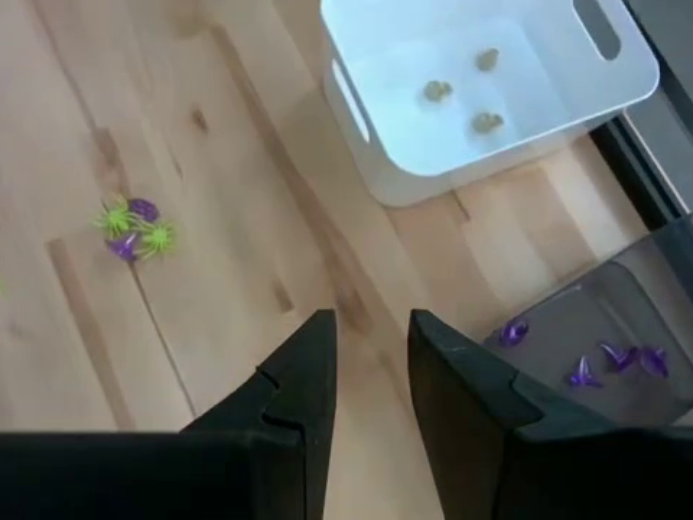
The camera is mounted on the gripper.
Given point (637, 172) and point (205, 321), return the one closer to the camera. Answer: In this photo, of point (637, 172) and point (205, 321), the one closer to the camera is point (205, 321).
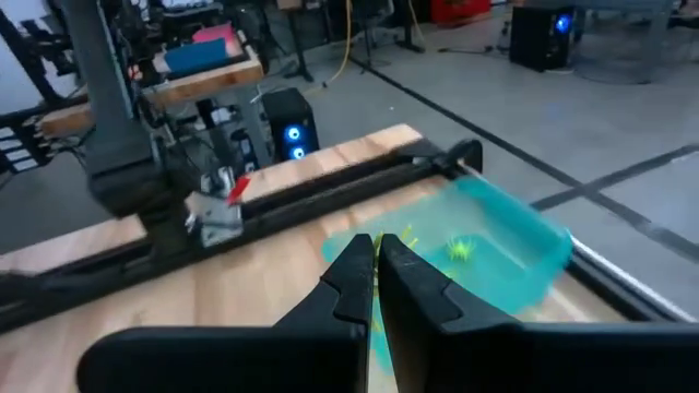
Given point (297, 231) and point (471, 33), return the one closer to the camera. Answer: In this photo, of point (297, 231) and point (471, 33), the one closer to the camera is point (297, 231).
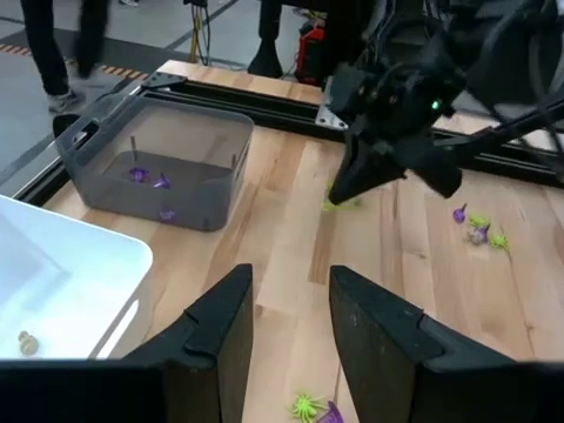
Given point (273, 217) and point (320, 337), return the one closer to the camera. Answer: In this photo, of point (273, 217) and point (320, 337), the one closer to the camera is point (320, 337).
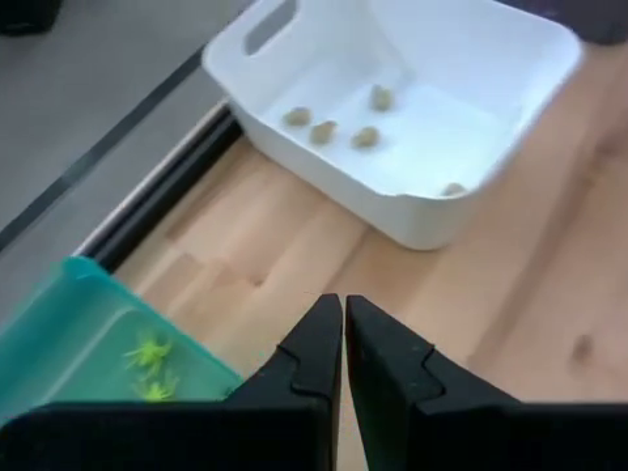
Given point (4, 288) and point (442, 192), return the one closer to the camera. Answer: In this photo, of point (4, 288) and point (442, 192), the one closer to the camera is point (442, 192).
